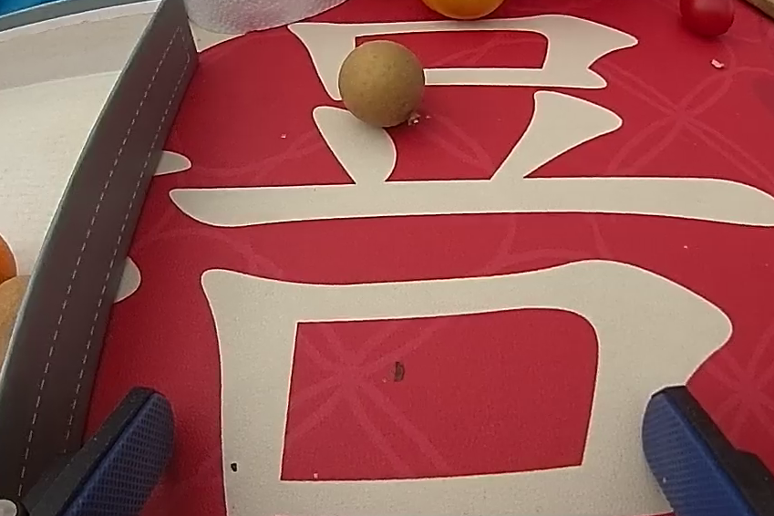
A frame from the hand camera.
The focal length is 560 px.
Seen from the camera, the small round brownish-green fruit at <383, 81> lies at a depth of 15.1 cm.
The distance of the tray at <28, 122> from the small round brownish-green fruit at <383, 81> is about 14.3 cm.
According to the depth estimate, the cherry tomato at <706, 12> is 18.7 cm from the camera.
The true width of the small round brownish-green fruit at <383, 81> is 2.4 cm.
